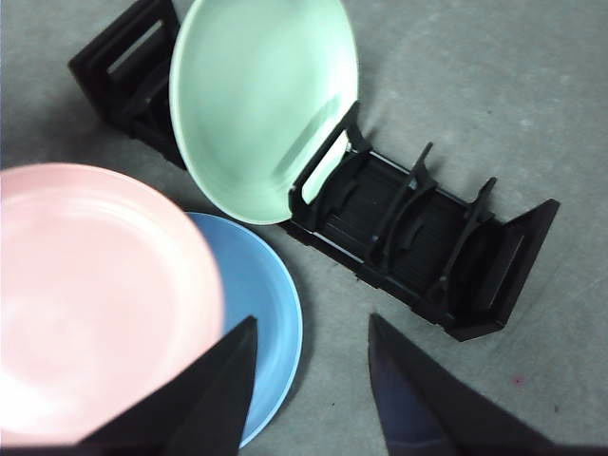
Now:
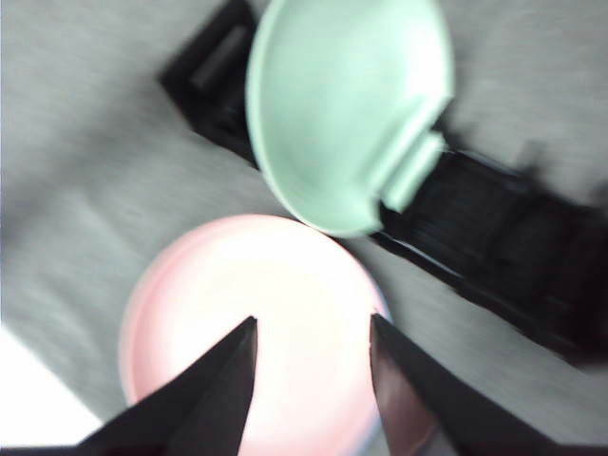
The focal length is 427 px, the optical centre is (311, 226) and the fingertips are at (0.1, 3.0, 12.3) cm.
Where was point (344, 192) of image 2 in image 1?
[260, 185]
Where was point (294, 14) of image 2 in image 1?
[221, 10]
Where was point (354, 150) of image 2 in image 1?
[272, 147]
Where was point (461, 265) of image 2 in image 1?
[362, 252]
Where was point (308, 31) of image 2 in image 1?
[232, 28]
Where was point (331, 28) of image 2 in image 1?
[253, 27]
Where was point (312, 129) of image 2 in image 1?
[232, 123]
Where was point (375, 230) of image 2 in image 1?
[285, 219]
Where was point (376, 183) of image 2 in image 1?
[292, 179]
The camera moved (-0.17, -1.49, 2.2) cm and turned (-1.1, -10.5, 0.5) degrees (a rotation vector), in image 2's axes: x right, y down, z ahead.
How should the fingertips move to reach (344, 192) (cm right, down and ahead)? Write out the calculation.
Match in image 1: (260, 185)
Lens distortion: small
Corrected for the turn = (260, 185) rotated by (1.1, 10.5, -0.5) degrees = (338, 177)
Parallax in y = 177 - 192 = -15 px
Pixels from centre = 177 - 226 = -49 px
Depth = (focal length × move down - pixels from centre × move ahead) / parallax = (427 × (-1.49) - (-49) × 2.2) / (-15) = (-636.23 - (-107.8)) / (-15) = -528.43 / (-15) = 35.2 cm
Right of the camera = (x - centre x) × depth / focal length = (344 - 311) × 35.2 / 427 = 2.7 cm
Down from the camera = (y - centre y) × depth / focal length = (192 - 226) × 35.2 / 427 = -2.8 cm
Offset = (right, down, depth) - fingertips = (2.7, -2.8, 35.2) - (0.1, 3.0, 12.3) = (2.6, -5.8, 22.9) cm
Would the fingertips close on that exact spot? no
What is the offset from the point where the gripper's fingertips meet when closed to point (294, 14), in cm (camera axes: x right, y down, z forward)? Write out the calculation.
Match in image 1: (221, 10)
Lens distortion: small
Corrected for the turn = (221, 10) rotated by (1.1, 10.5, -0.5) degrees = (298, 5)
Parallax in y = 5 - 14 = -9 px, too small to triangulate
Estimated depth ≈ 27.3 cm
Right of the camera = (x - centre x) × depth / focal length = (294 - 311) × 27.3 / 427 = -1.1 cm
Down from the camera = (y - centre y) × depth / focal length = (14 - 226) × 27.3 / 427 = -13.6 cm
Offset = (right, down, depth) - fingertips = (-1.1, -13.6, 27.3) - (0.1, 3.0, 12.3) = (-1.2, -16.6, 15.0) cm
Would the fingertips close on that exact spot? no
